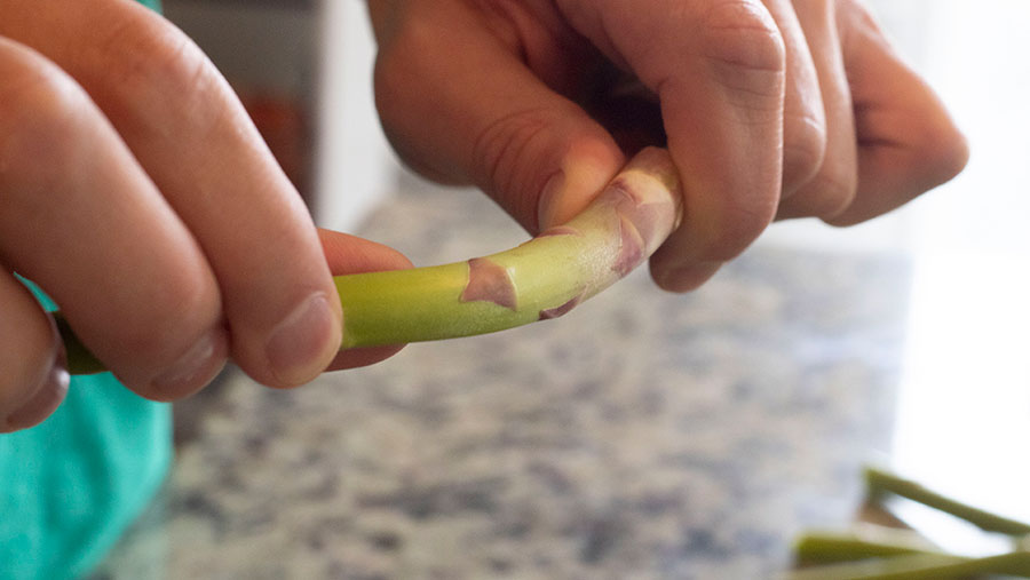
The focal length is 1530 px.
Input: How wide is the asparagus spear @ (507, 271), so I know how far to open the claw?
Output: 1.1 centimeters.
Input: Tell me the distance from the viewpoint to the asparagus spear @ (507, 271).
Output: 22.9 centimeters.
